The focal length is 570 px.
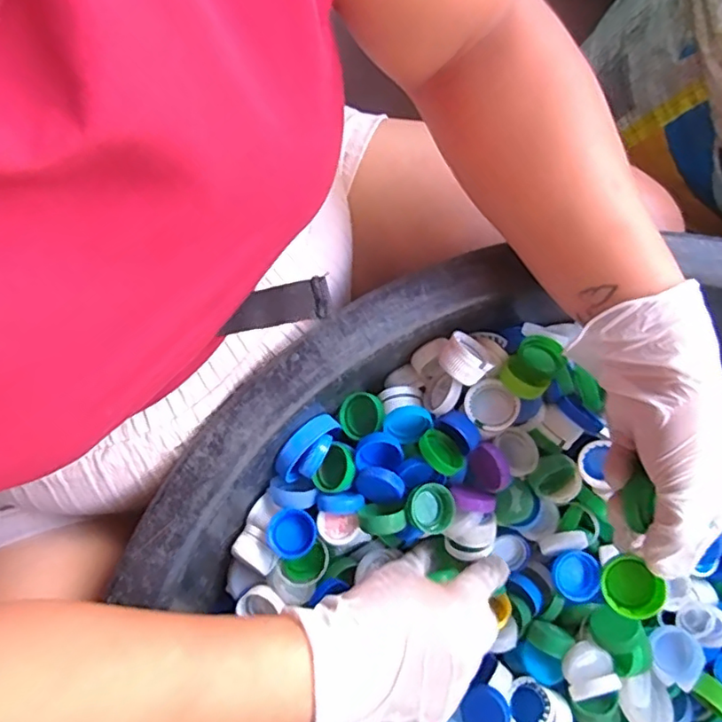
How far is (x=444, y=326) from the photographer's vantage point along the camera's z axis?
36.8cm

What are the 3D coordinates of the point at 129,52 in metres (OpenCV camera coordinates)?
(-0.063, -0.084, 0.156)

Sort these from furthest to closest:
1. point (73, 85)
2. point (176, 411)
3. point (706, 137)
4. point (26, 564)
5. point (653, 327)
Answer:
point (706, 137)
point (26, 564)
point (176, 411)
point (653, 327)
point (73, 85)

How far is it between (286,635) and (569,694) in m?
0.200

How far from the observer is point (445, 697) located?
0.980ft

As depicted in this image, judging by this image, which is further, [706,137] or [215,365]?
[706,137]

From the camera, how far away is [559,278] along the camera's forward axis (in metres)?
0.311

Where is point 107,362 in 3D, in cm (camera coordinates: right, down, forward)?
(-10.4, 0.1, 23.4)

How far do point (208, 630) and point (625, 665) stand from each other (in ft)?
0.868

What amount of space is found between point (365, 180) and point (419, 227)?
0.057 m

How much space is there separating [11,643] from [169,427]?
126 millimetres

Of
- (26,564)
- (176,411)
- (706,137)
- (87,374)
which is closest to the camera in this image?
(87,374)

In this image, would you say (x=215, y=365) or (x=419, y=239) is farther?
(x=419, y=239)

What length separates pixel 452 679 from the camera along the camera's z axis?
0.299 meters

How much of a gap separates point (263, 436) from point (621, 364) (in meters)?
0.201

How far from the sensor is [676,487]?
277 millimetres

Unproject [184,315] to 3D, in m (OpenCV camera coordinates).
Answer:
(-0.078, -0.020, 0.253)

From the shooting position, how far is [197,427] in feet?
1.131

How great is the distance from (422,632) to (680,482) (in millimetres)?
149

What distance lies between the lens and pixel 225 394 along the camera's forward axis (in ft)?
1.135

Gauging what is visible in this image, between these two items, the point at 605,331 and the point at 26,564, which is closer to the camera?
the point at 605,331

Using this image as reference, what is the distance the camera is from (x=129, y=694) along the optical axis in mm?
250

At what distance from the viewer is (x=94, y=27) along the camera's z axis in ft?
0.476
